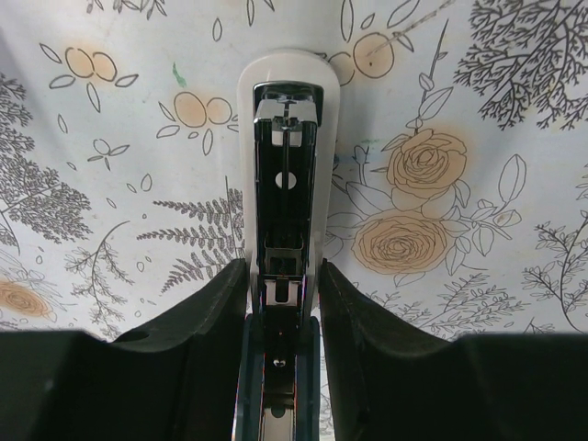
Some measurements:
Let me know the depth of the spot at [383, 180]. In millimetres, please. 130 mm
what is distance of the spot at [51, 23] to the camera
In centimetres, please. 10.5 cm
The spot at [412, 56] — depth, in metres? 0.100 m
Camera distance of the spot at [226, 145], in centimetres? 12.8 cm
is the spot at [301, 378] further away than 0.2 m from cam No
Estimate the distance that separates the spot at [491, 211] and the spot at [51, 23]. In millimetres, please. 159 mm
